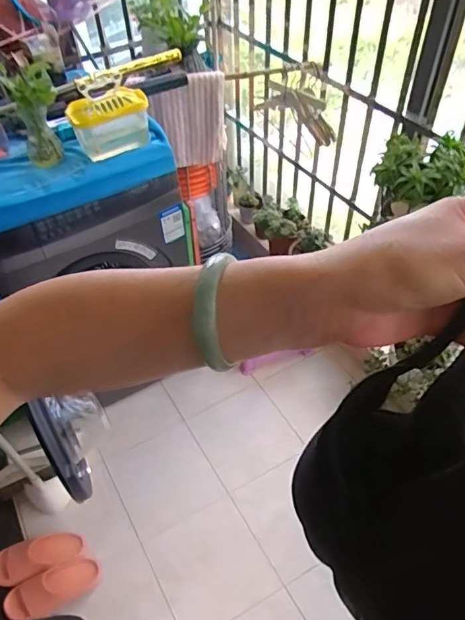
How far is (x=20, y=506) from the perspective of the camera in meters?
1.43

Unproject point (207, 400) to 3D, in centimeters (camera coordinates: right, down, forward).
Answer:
(-9.2, 32.7, 169.0)

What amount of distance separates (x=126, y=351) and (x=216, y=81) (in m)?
1.38

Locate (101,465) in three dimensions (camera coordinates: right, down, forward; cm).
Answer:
(-43.0, 50.9, 150.6)

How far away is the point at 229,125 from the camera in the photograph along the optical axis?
6.989 ft

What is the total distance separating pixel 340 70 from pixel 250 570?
4.951ft

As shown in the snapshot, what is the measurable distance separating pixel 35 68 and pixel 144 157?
287 millimetres

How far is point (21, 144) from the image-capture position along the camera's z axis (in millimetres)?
1251

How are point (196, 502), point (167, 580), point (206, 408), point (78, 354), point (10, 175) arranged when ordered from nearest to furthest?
point (78, 354) → point (10, 175) → point (167, 580) → point (196, 502) → point (206, 408)

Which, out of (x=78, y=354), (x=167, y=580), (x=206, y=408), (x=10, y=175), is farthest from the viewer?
(x=206, y=408)

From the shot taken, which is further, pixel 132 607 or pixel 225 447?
pixel 225 447

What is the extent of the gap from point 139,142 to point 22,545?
1139mm

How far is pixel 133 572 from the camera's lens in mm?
1304

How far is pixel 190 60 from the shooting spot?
1488mm

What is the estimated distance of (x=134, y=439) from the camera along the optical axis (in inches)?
61.81

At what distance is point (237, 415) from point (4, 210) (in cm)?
98.0

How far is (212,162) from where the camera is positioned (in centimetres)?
165.4

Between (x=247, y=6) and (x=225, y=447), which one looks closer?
(x=225, y=447)

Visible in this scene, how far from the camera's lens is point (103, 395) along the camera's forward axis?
5.408ft

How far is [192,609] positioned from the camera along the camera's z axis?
1233mm

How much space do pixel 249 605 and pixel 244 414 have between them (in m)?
0.59

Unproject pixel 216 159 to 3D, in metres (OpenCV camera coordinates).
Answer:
(-0.057, -0.498, 1.650)

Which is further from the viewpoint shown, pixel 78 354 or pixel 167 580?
pixel 167 580
